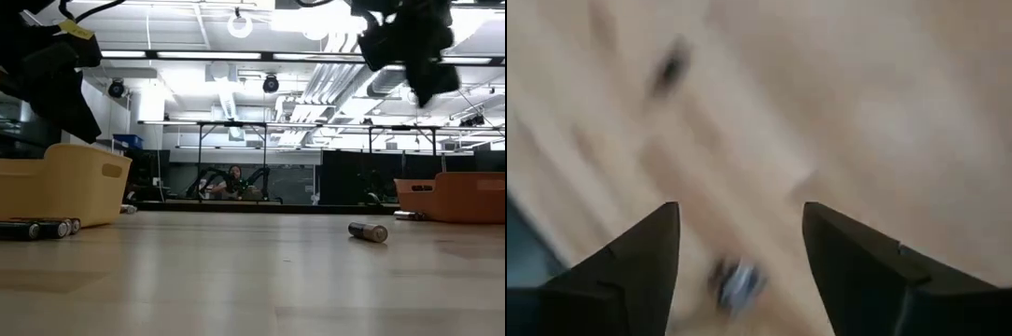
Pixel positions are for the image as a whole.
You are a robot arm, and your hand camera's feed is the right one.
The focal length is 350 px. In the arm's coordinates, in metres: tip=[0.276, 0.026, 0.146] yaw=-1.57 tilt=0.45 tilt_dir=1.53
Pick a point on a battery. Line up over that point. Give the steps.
Battery: at (739, 281)
Spot straight below the gripper: (827, 116)
Gap right in the picture ≈ -0.062 m
Gap up in the picture ≈ -0.161 m
Picture right, in the arm's axes = (cos(yaw), sin(yaw)) = (cos(-1.57), sin(-1.57)) = (0.001, -1.000)
Picture up, in the arm's axes = (-sin(yaw), cos(yaw)) = (1.000, 0.001)
Move = gap right × picture right + gap up × picture up = -0.062 × (0.001, -1.000) + (-0.161) × (1.000, 0.001) = (-0.161, 0.062) m
Target = tip + move = (0.276, 0.026) + (-0.161, 0.062) = (0.115, 0.088) m
Distance to move = √((-0.161)² + 0.062²) = 0.173 m
Lined up before moving (within 0.02 m)? 0.173 ≥ 0.02, so no
